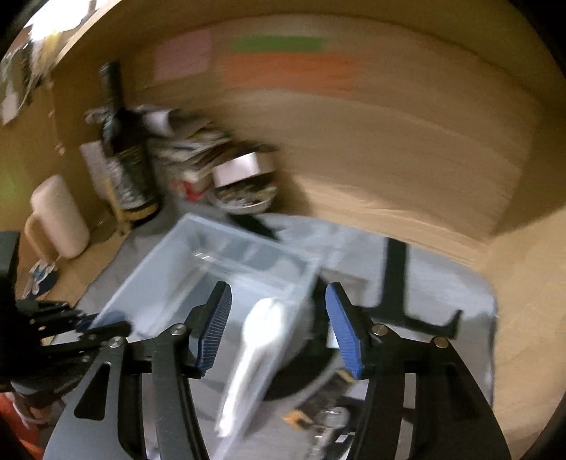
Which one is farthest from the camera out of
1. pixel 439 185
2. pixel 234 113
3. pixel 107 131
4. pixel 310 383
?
pixel 234 113

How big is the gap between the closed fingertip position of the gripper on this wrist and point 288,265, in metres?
0.101

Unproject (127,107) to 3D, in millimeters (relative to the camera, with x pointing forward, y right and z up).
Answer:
(205, -203, 172)

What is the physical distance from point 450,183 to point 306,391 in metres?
0.346

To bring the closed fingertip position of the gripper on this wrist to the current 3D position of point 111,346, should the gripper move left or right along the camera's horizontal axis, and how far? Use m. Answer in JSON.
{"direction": "left", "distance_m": 0.065}

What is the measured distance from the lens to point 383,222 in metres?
0.351

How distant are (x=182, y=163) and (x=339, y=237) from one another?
0.262m

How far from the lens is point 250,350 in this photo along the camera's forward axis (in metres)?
0.174

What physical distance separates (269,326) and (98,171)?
42.6 cm

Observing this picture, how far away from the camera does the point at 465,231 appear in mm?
284

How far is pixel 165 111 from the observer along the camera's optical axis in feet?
0.785

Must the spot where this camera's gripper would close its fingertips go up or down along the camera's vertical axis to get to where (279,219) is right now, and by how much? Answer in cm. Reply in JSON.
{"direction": "up", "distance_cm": 6.0}

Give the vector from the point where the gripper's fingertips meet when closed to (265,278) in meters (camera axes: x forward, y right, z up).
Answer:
(0.135, -0.017, -0.016)

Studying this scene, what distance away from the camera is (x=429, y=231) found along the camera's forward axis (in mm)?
321

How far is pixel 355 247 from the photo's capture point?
31.2 cm

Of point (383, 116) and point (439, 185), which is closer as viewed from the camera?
point (383, 116)

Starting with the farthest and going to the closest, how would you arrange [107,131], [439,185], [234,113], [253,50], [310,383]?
1. [234,113]
2. [439,185]
3. [253,50]
4. [107,131]
5. [310,383]

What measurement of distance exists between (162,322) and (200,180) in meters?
0.215

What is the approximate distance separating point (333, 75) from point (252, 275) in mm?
292

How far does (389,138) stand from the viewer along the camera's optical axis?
0.865 feet

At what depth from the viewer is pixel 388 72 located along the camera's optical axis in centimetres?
20.2

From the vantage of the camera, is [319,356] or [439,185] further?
[439,185]

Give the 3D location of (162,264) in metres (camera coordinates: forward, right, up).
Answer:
(0.219, -0.128, -0.033)

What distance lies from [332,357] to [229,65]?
432 millimetres

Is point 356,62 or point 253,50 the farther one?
point 253,50

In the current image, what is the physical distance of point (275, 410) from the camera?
0.160m

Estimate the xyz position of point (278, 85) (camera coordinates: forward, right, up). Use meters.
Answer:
(0.273, 0.001, 0.224)
